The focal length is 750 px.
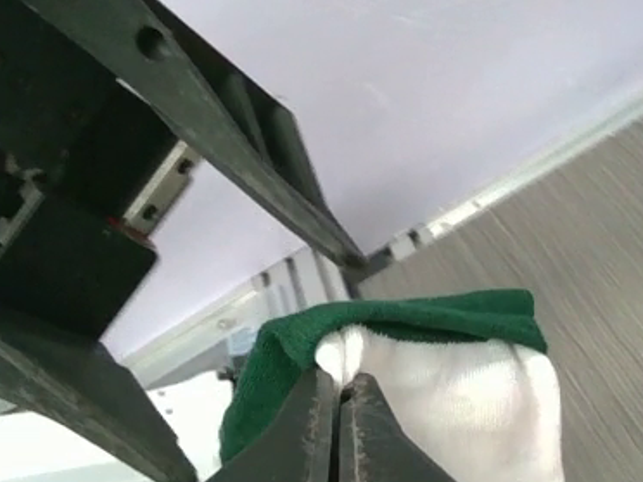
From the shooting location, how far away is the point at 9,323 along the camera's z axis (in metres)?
0.223

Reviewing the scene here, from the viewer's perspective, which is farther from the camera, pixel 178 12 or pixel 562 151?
pixel 562 151

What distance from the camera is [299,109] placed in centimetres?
67.8

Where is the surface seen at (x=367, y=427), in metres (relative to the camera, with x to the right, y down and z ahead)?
(0.007, 0.027, 0.105)

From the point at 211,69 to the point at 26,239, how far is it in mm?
76

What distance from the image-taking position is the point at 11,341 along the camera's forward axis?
21.3 cm

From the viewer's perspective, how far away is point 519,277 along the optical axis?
0.588 m

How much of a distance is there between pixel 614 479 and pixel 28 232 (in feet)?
1.202

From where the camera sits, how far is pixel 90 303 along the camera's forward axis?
253mm

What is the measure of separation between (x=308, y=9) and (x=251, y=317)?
0.955 ft

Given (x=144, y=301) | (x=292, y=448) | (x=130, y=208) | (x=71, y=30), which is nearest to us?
(x=292, y=448)

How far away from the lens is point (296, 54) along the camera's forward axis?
2.136 ft

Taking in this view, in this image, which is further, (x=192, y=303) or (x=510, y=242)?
(x=192, y=303)

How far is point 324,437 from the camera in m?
0.103

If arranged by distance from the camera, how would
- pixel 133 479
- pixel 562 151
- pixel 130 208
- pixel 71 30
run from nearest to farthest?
1. pixel 71 30
2. pixel 130 208
3. pixel 133 479
4. pixel 562 151

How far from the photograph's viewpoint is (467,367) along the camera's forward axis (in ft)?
0.511

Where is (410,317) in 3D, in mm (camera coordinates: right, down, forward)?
(19, 16, 154)

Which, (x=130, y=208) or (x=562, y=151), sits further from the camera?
(x=562, y=151)

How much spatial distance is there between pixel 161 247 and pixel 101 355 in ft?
1.587

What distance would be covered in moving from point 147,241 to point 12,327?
0.056 metres

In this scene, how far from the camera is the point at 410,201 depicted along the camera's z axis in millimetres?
750

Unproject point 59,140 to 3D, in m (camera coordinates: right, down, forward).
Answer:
(-0.075, -0.029, 0.221)

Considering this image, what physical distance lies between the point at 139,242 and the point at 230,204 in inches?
18.46
